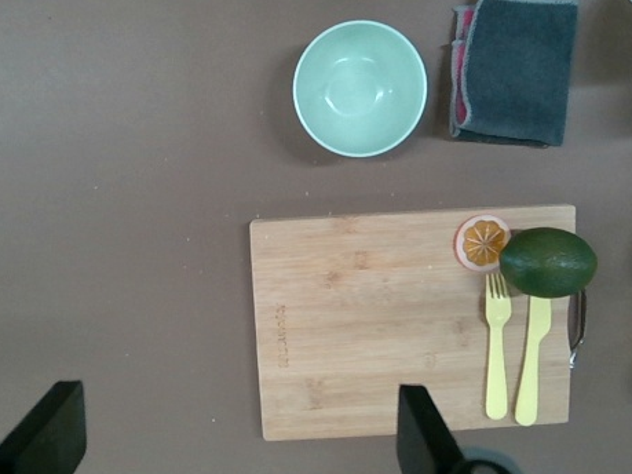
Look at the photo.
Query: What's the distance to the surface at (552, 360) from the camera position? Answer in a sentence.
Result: The depth of the surface at (552, 360) is 58.3 centimeters.
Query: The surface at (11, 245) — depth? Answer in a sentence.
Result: The surface at (11, 245) lies at roughly 53.1 centimeters from the camera.
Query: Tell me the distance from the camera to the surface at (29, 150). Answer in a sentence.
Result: The camera is separated from the surface at (29, 150) by 51.3 centimeters.
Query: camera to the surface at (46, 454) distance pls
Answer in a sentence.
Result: The surface at (46, 454) sits 12.4 centimeters from the camera.
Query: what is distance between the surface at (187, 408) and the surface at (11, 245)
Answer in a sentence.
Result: The distance separating the surface at (187, 408) and the surface at (11, 245) is roughly 25.3 centimeters.
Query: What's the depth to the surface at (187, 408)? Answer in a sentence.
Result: The estimated depth of the surface at (187, 408) from the camera is 58.1 centimeters.
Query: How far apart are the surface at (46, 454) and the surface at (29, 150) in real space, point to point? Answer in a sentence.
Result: A straight line from the surface at (46, 454) to the surface at (29, 150) would be 47.0 centimeters long.
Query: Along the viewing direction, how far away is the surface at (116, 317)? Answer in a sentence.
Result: The z-distance from the camera to the surface at (116, 317) is 55.5 centimeters.
